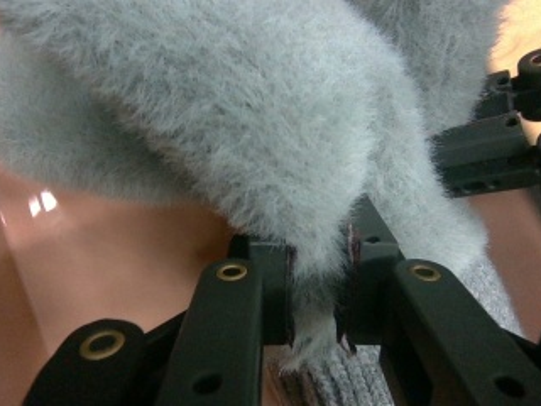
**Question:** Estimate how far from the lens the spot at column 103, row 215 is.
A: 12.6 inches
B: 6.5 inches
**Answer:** B

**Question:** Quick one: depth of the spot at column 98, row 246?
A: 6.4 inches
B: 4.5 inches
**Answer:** A

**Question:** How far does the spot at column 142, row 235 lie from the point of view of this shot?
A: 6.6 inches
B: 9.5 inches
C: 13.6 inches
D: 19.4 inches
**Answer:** A

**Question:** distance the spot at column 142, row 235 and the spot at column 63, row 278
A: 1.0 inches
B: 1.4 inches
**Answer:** B

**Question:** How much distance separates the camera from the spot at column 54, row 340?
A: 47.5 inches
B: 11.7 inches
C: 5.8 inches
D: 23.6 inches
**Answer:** C

